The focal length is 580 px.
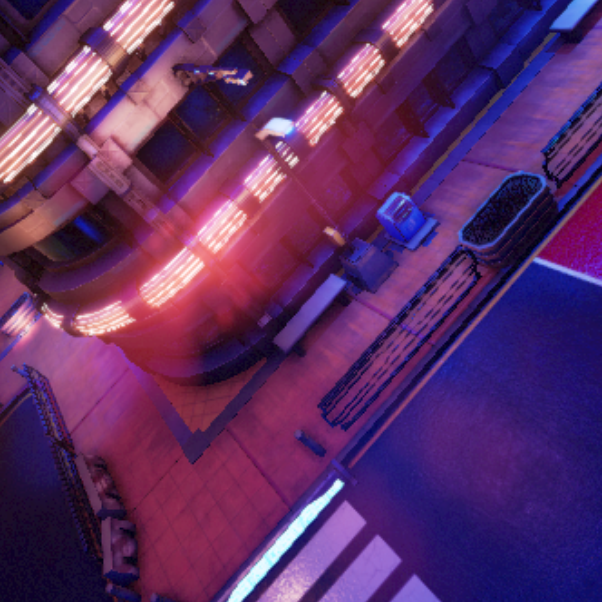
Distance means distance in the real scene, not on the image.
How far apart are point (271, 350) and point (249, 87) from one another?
7.19 meters

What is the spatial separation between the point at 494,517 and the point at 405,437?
238cm

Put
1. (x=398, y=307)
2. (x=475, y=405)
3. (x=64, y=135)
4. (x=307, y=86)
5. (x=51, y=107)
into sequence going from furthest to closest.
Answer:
(x=398, y=307)
(x=307, y=86)
(x=475, y=405)
(x=64, y=135)
(x=51, y=107)

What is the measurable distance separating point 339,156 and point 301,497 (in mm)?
8624

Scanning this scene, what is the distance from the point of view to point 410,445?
1347 centimetres

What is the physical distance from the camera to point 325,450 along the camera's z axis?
14.2 meters

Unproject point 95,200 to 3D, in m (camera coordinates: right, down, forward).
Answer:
(-4.57, -2.24, 12.12)

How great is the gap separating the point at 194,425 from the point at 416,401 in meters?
6.46

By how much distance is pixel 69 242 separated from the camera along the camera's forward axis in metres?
13.7

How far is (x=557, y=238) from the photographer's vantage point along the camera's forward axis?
14.5 meters

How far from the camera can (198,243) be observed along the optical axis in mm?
13244

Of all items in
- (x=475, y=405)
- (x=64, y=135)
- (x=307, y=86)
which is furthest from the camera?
(x=307, y=86)

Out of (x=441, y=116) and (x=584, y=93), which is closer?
(x=584, y=93)

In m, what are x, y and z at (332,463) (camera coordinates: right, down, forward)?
(0.59, 3.67, 13.91)

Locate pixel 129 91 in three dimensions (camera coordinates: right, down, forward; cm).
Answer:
(-369, -451, 1174)

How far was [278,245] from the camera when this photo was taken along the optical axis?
16.6 meters

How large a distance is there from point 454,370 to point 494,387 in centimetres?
95

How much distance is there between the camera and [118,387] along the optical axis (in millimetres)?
19830

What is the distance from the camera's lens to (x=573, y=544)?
36.3 ft

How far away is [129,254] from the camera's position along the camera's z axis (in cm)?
1339

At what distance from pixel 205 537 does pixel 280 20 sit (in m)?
12.7

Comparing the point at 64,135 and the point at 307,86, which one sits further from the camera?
the point at 307,86
